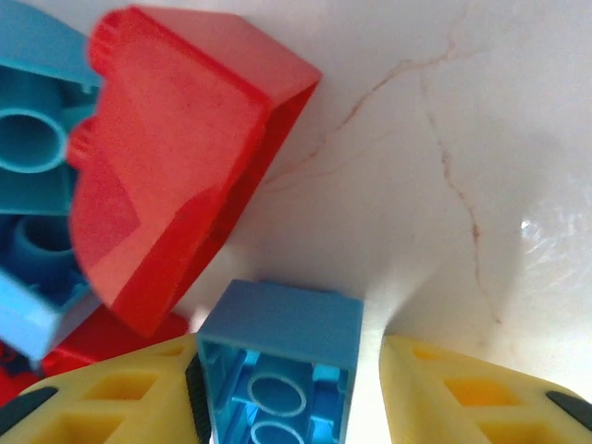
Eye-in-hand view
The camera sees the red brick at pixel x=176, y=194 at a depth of 4.7 centimetres.
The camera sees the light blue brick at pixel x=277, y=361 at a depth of 7.7 centimetres.
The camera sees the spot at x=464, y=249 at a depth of 7.5 centimetres.
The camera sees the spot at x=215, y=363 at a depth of 7.6 centimetres.
